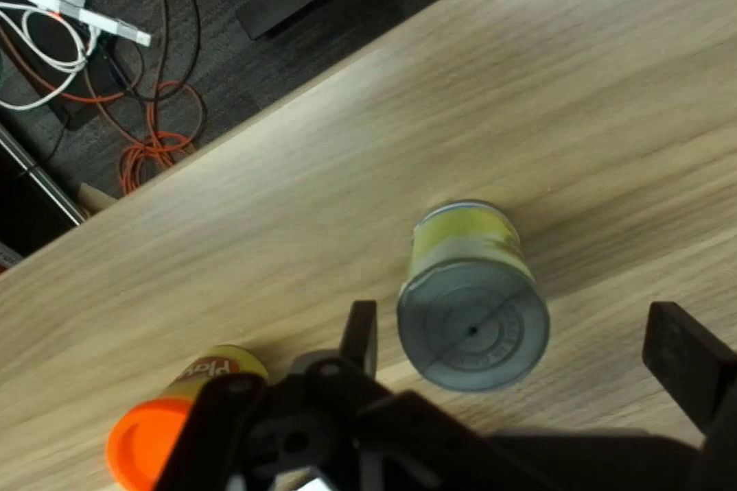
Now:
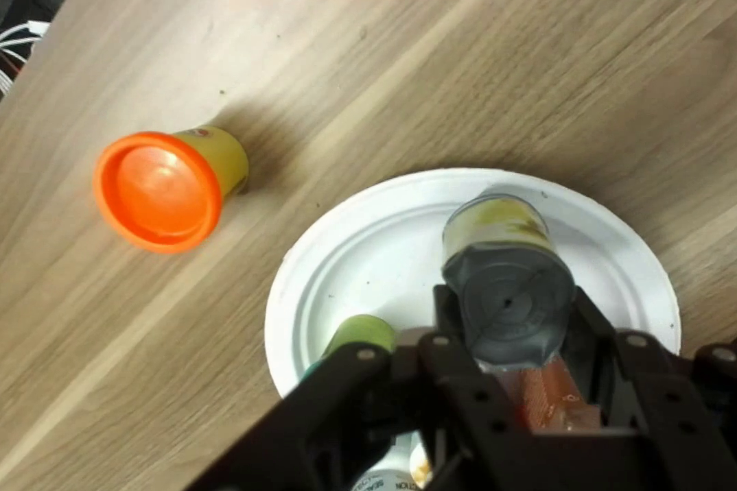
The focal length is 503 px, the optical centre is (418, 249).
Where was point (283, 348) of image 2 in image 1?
out of view
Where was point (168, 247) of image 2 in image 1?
out of view
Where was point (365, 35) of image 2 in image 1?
hidden
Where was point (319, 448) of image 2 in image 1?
on the gripper
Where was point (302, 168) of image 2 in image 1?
hidden
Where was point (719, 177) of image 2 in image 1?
out of view
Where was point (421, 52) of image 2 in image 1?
hidden
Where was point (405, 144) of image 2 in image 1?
hidden
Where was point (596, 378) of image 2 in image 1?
on the gripper
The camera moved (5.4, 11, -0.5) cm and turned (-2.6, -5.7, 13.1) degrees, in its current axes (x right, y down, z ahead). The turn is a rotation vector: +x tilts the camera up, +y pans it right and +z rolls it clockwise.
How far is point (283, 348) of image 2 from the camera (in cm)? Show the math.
In image 1: out of view, so can't triangulate
Depth by eye ≈ 27.9 cm
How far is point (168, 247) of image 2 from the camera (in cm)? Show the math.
In image 1: out of view, so can't triangulate
Depth by eye ≈ 21.6 cm
